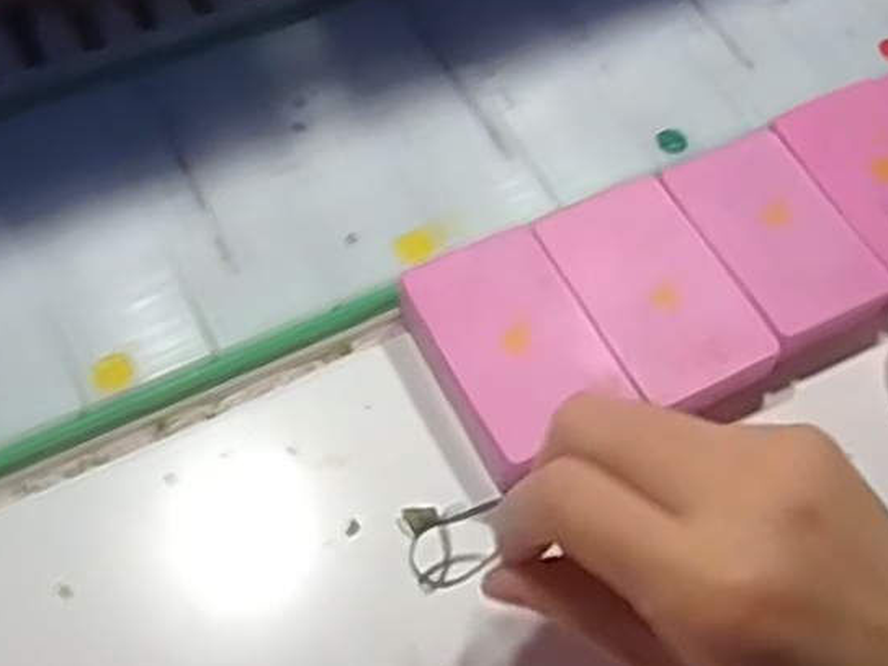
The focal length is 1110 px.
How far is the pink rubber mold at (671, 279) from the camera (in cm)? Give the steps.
Opposite edges: (596, 195), (732, 402)
Real size ≈ 7.3 cm
Apparent size = sqrt((732 - 596)^2 + (402 - 195)^2) = 248 px
Distance = focal length * real size / apparent size = 1110 * 7.3 / 248 = 32.7 cm
